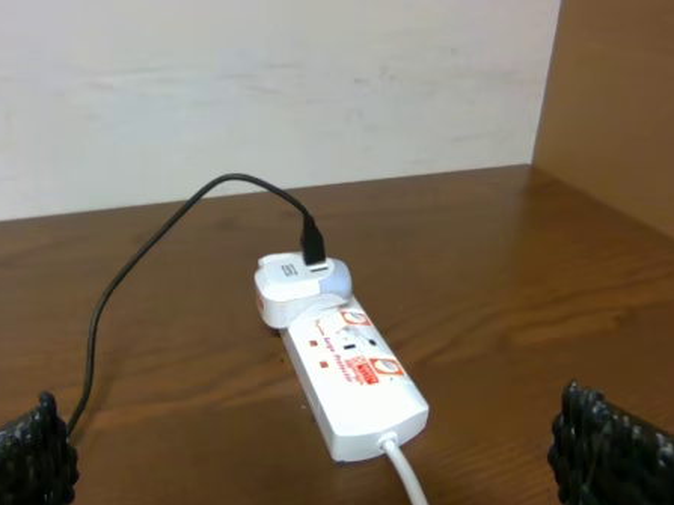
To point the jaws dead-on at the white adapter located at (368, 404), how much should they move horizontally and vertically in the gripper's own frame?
3.9 cm to the right, 12.3 cm down
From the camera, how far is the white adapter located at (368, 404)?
Approx. 29.0 cm
